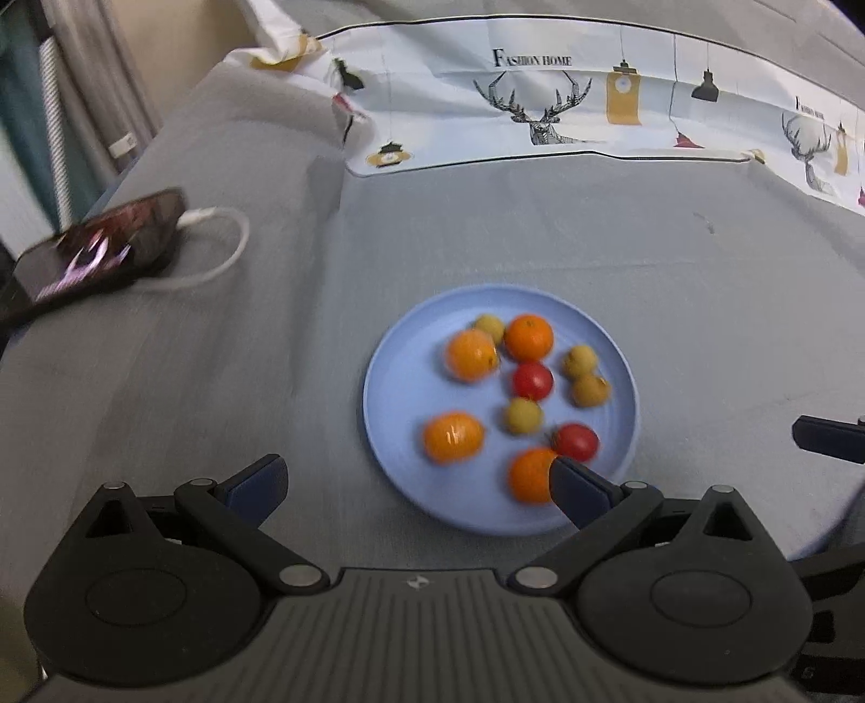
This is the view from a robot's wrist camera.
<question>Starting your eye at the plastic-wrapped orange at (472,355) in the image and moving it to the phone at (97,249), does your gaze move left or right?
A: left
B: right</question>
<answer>A</answer>
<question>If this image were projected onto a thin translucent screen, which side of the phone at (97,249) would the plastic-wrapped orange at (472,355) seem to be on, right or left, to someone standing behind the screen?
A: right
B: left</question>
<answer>B</answer>
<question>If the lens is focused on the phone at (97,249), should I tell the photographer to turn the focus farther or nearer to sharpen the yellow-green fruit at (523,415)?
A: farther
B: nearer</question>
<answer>A</answer>
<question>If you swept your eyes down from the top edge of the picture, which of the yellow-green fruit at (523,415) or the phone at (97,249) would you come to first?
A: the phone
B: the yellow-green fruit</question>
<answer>A</answer>
